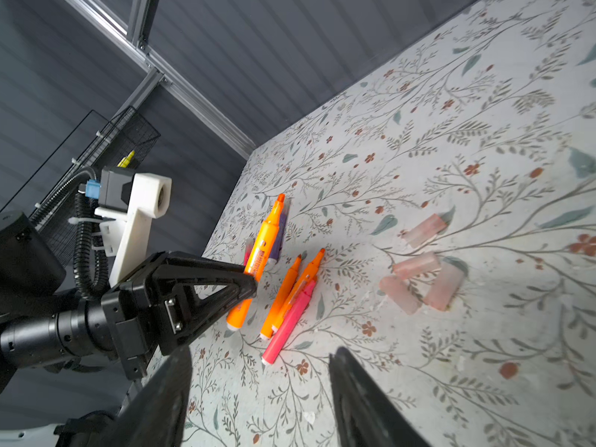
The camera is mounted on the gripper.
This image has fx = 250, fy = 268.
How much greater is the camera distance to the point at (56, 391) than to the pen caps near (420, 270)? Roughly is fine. 0.27 meters
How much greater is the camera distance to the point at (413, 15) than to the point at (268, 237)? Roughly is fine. 0.26 meters
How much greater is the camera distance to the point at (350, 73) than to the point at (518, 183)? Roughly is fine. 0.34 meters
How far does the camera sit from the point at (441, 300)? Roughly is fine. 0.22 meters
